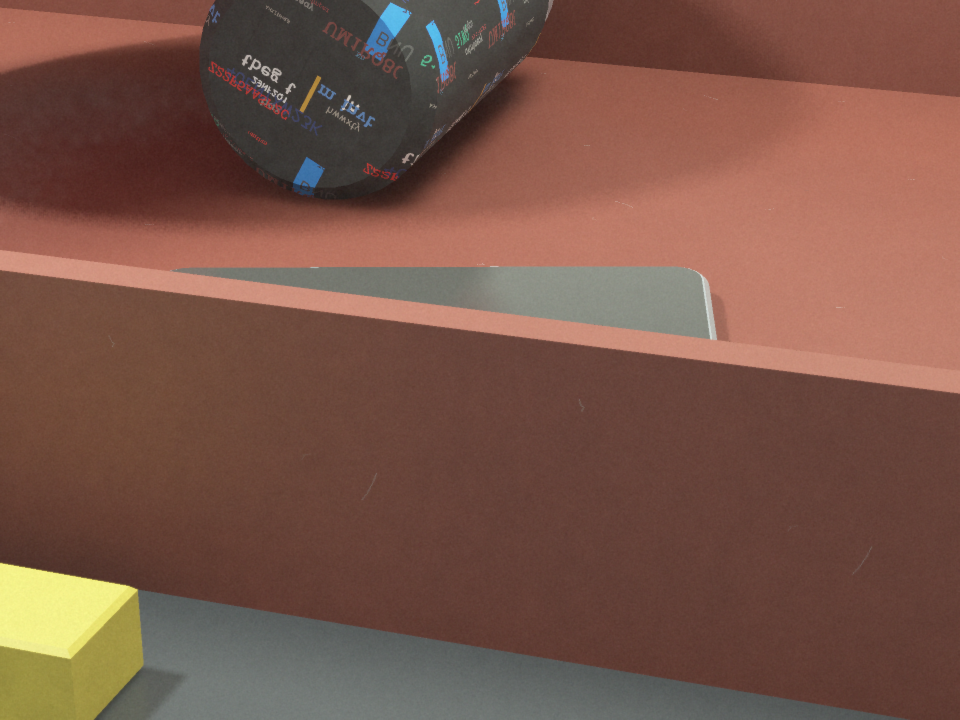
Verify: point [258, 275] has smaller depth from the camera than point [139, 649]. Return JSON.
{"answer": false}
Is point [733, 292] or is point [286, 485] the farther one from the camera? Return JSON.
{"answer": "point [733, 292]"}
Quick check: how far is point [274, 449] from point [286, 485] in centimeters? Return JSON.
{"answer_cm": 0.9}
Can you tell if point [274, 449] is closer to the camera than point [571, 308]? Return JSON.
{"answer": true}
